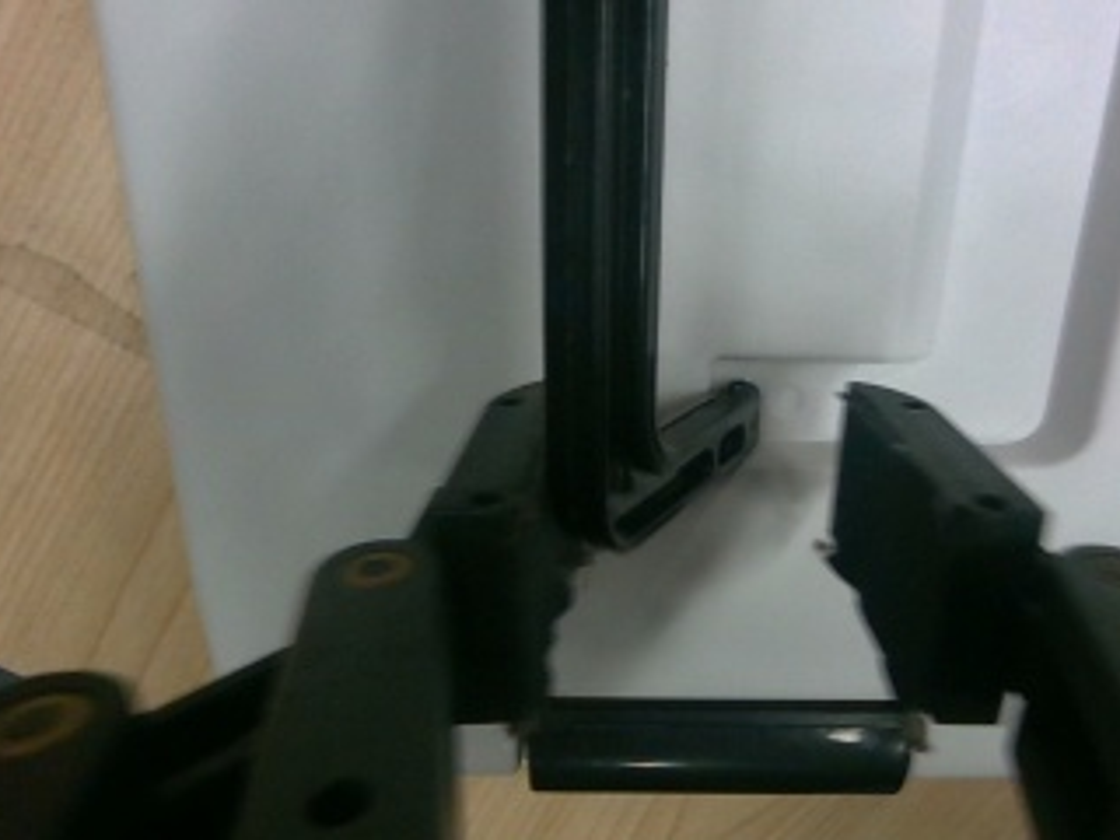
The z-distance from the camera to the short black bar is 13.1 centimeters.
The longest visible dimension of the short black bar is 6.4 centimeters.
